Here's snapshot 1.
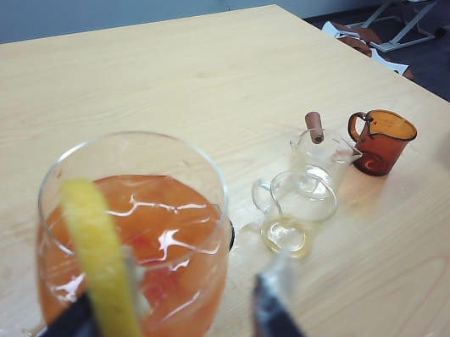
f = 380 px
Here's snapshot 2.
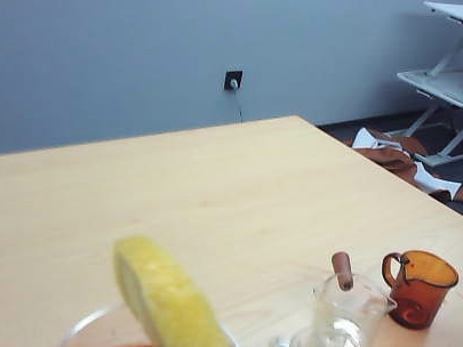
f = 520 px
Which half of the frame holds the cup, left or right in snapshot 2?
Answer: right
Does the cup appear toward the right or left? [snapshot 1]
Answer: right
